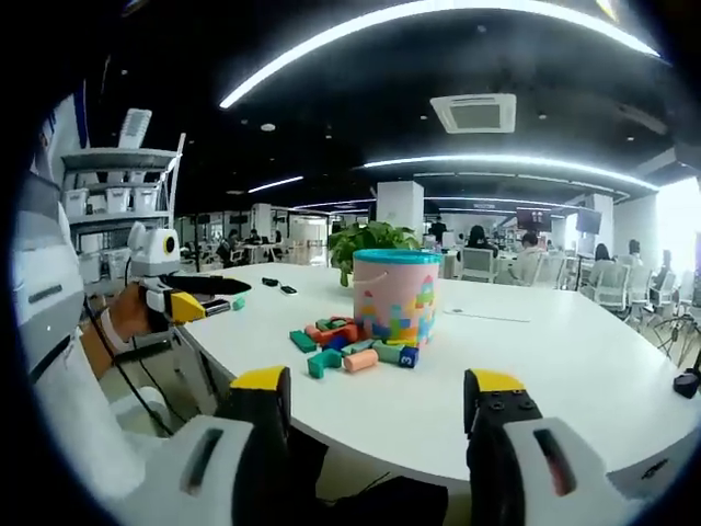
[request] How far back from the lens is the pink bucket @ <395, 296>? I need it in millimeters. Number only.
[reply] 448
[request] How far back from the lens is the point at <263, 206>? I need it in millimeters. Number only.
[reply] 5457
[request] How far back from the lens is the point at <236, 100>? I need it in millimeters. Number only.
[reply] 1795
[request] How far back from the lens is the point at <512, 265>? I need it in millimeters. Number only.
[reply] 2680
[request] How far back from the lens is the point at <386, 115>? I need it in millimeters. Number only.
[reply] 2644
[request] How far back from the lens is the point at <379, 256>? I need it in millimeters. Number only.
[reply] 451
